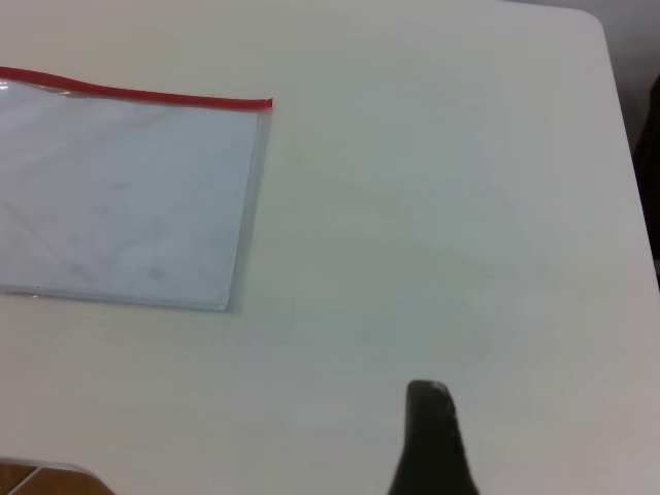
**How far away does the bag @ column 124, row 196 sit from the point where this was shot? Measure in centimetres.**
It's 56.7 centimetres away.

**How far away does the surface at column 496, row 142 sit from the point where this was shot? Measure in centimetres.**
It's 62.1 centimetres away.

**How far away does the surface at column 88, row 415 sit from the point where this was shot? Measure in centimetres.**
It's 46.4 centimetres away.

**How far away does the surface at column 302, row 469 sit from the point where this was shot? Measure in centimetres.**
It's 45.0 centimetres away.

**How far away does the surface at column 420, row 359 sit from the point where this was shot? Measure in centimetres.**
It's 49.8 centimetres away.

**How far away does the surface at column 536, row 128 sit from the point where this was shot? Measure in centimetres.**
It's 63.3 centimetres away.

